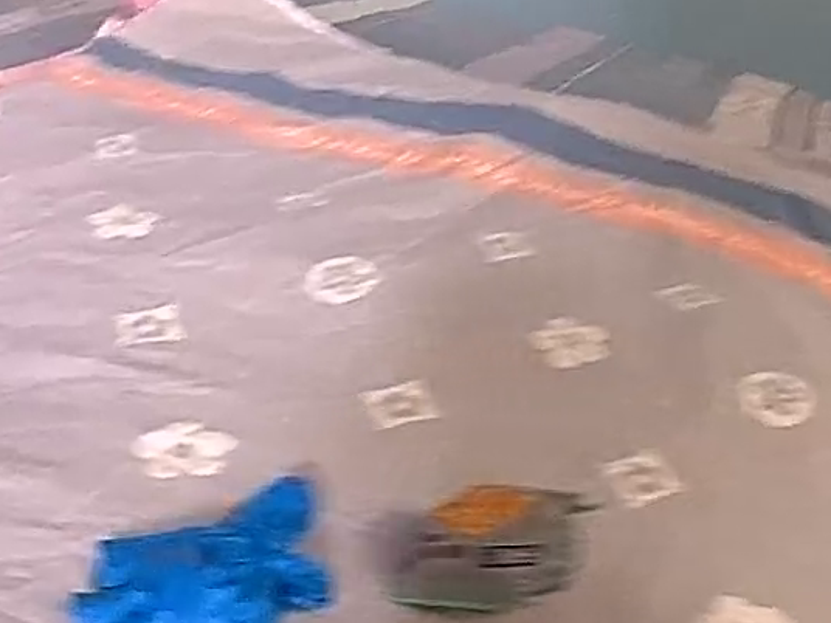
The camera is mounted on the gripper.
Q: If I flick the crumpled blue glove sideways toward whichever left-or-right border of the image is farthest, does it go right or left?
A: right
Q: If the crumpled blue glove and the crushed silver wrapper got mixed up and traded places, where would the crushed silver wrapper sit relative to the crumpled blue glove afterward, right or left?
A: left
